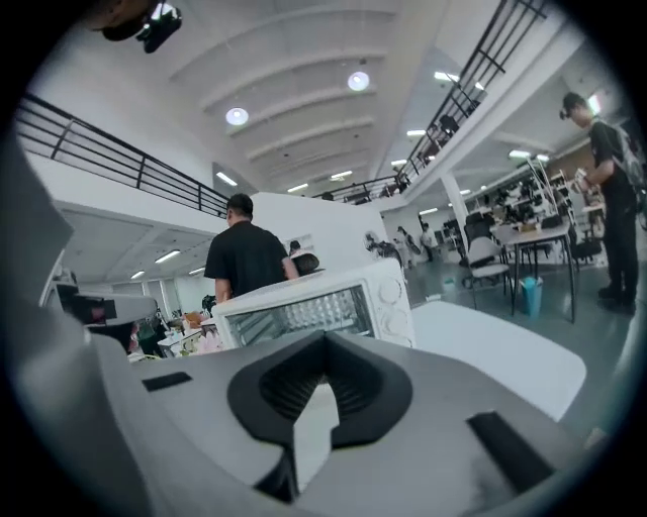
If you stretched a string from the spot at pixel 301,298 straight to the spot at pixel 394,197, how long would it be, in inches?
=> Around 254.8 inches
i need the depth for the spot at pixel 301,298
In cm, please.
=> Around 29.6 centimeters
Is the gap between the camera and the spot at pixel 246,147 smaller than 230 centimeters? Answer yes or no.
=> No
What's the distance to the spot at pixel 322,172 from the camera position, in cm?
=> Around 803.8 centimeters
